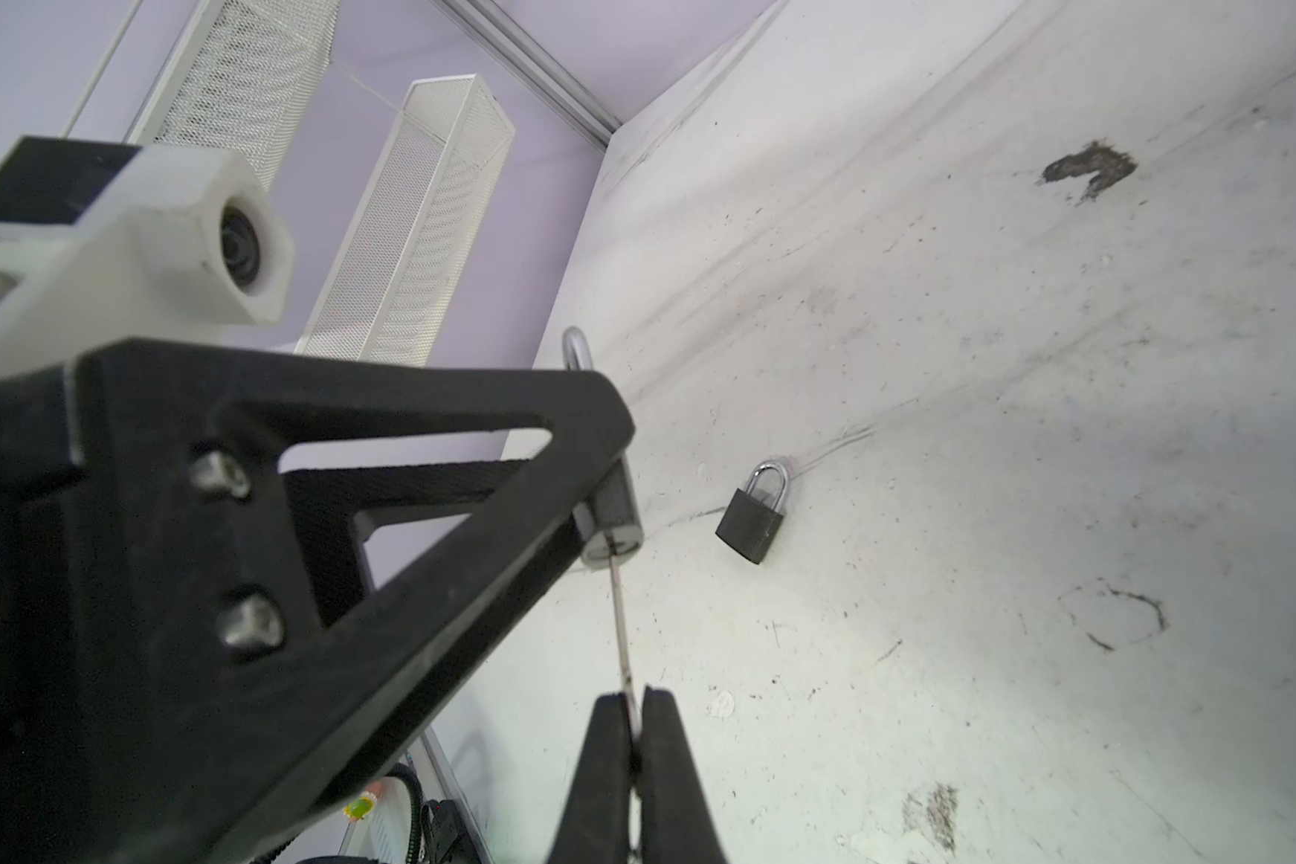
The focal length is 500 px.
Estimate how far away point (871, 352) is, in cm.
26.0
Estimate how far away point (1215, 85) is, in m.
0.19
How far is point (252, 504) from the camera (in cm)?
7.2
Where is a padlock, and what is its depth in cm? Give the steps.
Position in the image: (750, 522)
Endpoints: (736, 551), (781, 461)
Span in pixels = √((781 − 736)² + (551 − 461)²) = 101 px
True span ≈ 5.3 cm
Depth = focal length × true span ÷ span in pixels = 500 × 5.3 ÷ 101 = 26.2 cm
